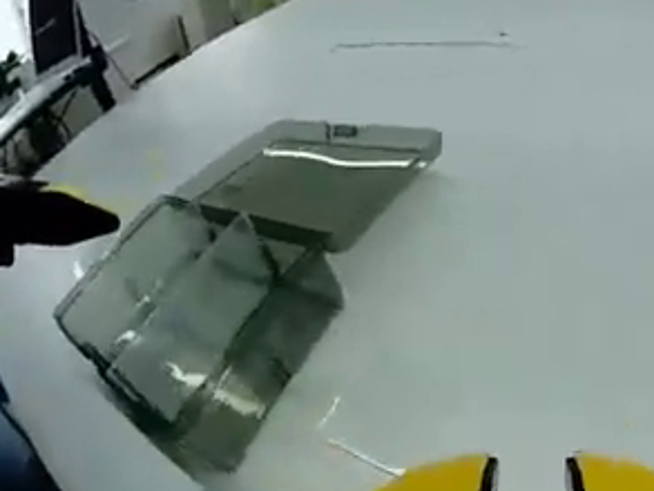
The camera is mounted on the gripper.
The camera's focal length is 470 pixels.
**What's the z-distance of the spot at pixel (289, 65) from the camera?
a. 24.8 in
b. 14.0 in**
a. 24.8 in

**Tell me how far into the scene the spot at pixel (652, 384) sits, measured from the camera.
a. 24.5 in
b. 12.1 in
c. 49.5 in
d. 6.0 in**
d. 6.0 in

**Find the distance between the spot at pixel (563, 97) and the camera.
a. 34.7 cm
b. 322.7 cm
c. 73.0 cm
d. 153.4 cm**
a. 34.7 cm

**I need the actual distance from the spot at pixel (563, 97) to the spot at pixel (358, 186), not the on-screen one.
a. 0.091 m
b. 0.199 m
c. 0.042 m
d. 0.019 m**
b. 0.199 m

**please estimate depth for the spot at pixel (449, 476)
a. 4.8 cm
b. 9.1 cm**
b. 9.1 cm

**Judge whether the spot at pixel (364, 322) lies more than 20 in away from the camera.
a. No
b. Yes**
a. No

